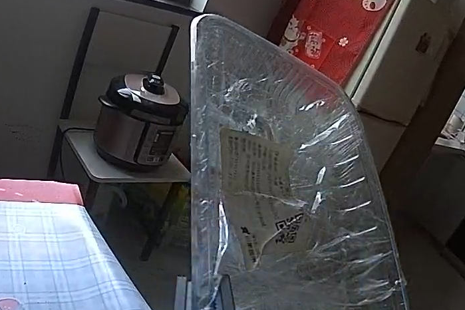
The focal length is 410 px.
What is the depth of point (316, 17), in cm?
146.3
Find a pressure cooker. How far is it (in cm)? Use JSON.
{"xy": [141, 112], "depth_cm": 118.9}
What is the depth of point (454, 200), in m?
2.731
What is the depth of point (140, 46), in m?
1.450
